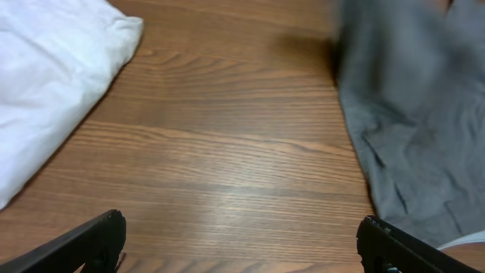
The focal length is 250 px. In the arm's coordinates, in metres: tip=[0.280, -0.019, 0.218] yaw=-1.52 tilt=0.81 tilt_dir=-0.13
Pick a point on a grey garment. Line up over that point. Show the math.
Grey garment: at (427, 192)
Where the gripper would land: (208, 222)
Offset right in the image ≈ 0.329 m
Offset up in the image ≈ 0.046 m
Image right, in the arm's axes = (cos(yaw), sin(yaw)) = (cos(-1.52), sin(-1.52)) = (0.051, -0.999)
Image up, in the arm's axes = (-sin(yaw), cos(yaw)) = (0.999, 0.051)
Move = offset right × image right + offset up × image up = 0.329 × (0.051, -0.999) + 0.046 × (0.999, 0.051) = (0.063, -0.326) m
Target = tip + move = (0.280, -0.019) + (0.063, -0.326) = (0.343, -0.345) m
Length of the move = √(0.063² + (-0.326)²) = 0.332 m
Lined up before moving (within 0.02 m)? 0.332 ≥ 0.02, so no
